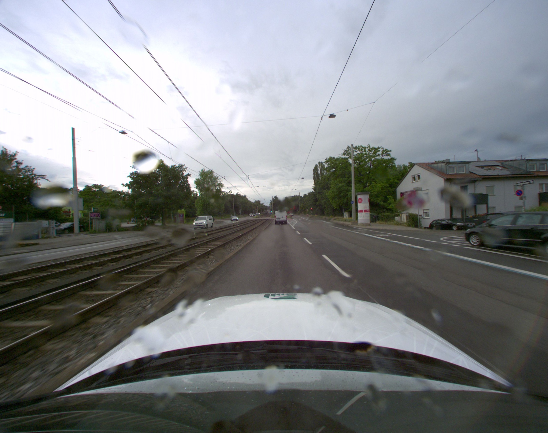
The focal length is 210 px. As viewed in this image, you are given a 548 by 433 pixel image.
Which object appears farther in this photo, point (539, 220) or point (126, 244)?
point (126, 244)

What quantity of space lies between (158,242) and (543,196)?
42.6m

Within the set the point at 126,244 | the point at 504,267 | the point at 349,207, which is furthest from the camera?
the point at 349,207

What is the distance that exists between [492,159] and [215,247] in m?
41.2

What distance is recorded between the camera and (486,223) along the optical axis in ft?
30.0

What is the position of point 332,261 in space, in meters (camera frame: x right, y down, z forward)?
(1.87, 1.56, 7.06)

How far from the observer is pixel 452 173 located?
26407 mm

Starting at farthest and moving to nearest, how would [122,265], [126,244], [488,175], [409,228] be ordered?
1. [488,175]
2. [409,228]
3. [126,244]
4. [122,265]

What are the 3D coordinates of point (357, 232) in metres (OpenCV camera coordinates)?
(6.89, 1.48, 17.74)

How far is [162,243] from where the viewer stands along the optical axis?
1401 cm

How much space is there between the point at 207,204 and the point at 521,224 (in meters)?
64.1

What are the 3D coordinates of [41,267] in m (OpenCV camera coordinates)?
(-8.58, 1.87, 7.45)

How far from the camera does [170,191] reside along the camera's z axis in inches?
1329

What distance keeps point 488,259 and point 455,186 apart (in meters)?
24.4

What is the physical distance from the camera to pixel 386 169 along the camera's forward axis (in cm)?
4081

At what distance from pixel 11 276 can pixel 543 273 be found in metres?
14.6

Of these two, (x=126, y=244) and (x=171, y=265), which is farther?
(x=126, y=244)

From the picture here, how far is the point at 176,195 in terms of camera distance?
34.5m

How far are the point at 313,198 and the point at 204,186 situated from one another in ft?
112

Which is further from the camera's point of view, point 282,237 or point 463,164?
point 463,164

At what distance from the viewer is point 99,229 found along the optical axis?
91.7ft

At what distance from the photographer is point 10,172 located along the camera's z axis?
30.1 m

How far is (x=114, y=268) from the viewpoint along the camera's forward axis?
272 inches
